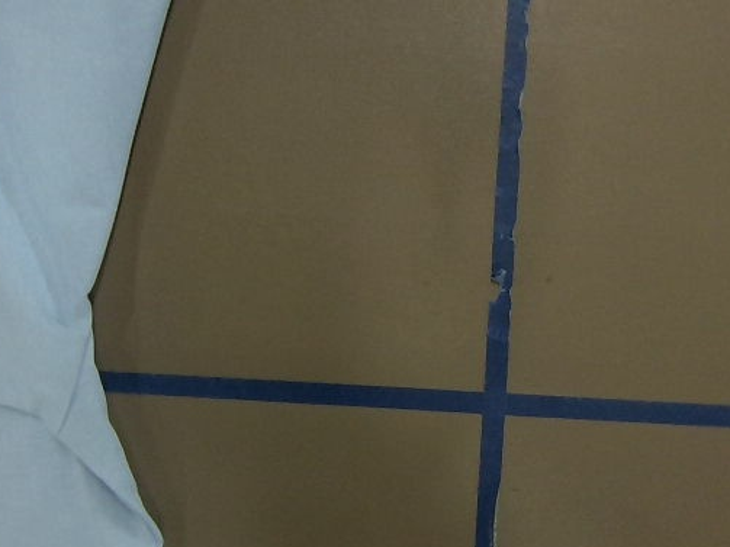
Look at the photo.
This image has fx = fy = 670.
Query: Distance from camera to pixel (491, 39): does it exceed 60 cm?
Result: No
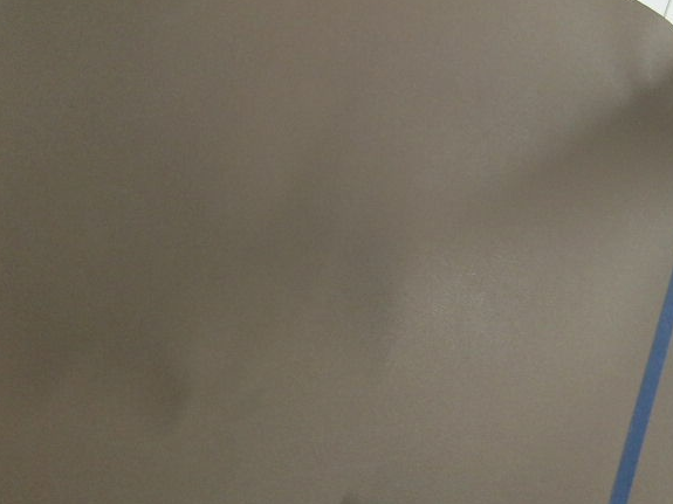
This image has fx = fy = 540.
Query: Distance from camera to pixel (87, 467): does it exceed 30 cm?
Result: No
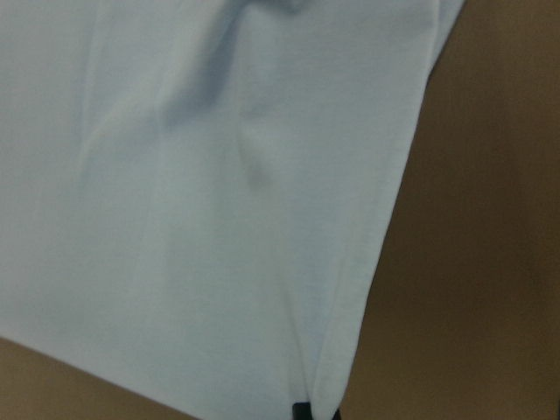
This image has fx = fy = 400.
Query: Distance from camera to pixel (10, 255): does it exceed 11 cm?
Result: Yes
